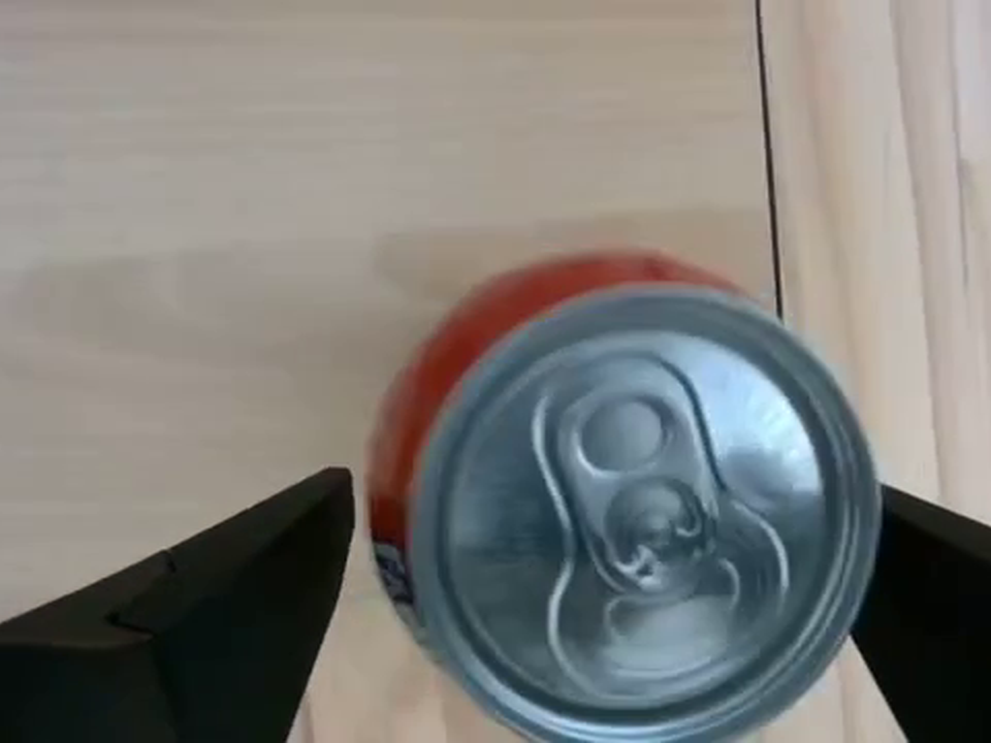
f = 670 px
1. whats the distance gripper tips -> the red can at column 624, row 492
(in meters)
0.029 meters
